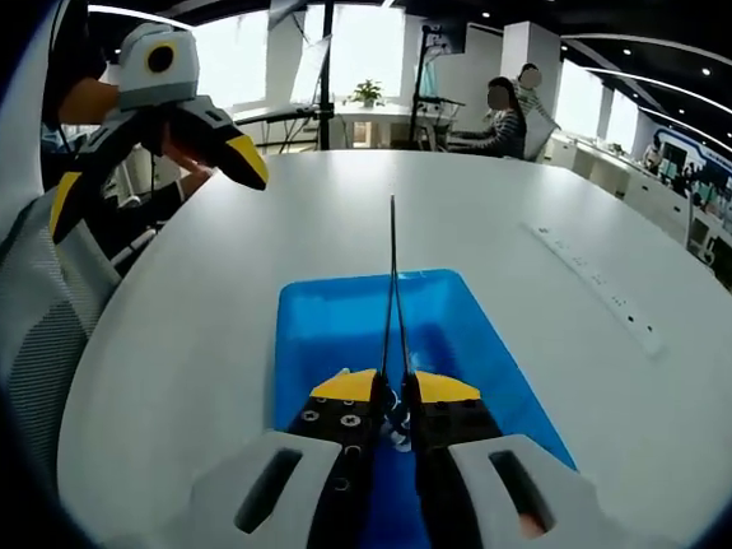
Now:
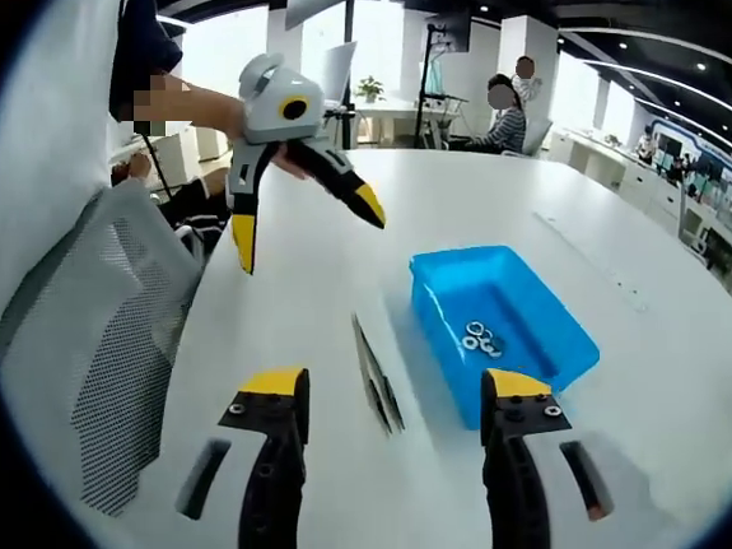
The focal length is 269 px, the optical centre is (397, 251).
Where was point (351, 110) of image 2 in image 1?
[329, 109]
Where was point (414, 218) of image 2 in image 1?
[354, 227]
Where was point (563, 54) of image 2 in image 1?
[566, 62]
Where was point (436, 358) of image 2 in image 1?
hidden
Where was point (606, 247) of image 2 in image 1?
[612, 266]
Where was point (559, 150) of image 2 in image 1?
[562, 159]
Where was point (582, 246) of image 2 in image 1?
[581, 265]
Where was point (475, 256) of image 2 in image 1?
[396, 286]
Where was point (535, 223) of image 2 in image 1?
[520, 234]
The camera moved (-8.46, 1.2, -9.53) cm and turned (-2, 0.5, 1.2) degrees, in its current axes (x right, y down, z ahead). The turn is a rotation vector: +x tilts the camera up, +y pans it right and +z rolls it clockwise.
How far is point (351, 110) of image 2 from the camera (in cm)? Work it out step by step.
In image 1: (329, 109)
Lens distortion: too large to triangulate
Estimated depth ≈ 90.5 cm
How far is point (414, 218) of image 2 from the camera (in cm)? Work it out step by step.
In image 1: (354, 227)
Lens distortion: small
With the camera's turn undone = (354, 227) rotated by (2, -0.5, -1.2) degrees = (351, 218)
Disparity in x = 351 − 414 = -63 px
Pixels from centre = 351 − 397 = -46 px
Depth = (focal length × move right − pixels from centre × move ahead) ÷ disparity = (269 × (-8.46) − (-46) × (-9.53)) ÷ (-63) = (-2275.74 − 438.38) ÷ (-63) = -2714.12 ÷ (-63) = 43.1 cm
